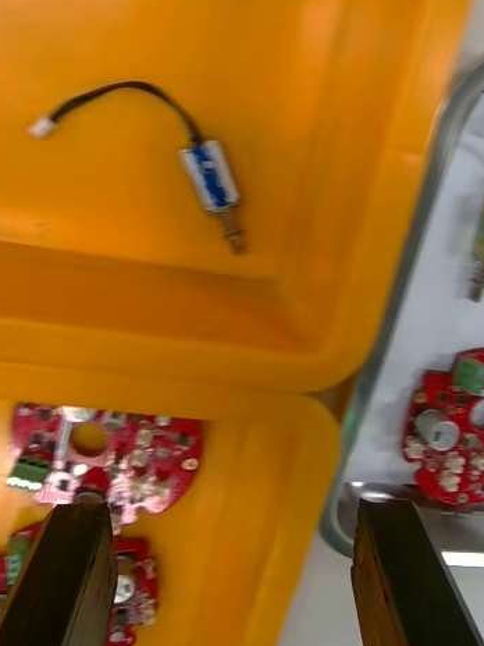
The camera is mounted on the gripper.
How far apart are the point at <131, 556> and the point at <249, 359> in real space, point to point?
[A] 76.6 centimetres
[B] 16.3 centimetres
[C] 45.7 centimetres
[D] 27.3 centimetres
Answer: [B]
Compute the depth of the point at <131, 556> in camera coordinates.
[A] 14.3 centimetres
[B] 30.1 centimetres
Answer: [B]
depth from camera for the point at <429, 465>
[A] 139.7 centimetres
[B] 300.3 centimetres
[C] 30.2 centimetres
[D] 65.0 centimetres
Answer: [C]
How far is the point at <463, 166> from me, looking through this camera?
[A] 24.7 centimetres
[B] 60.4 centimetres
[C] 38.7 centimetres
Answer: [A]
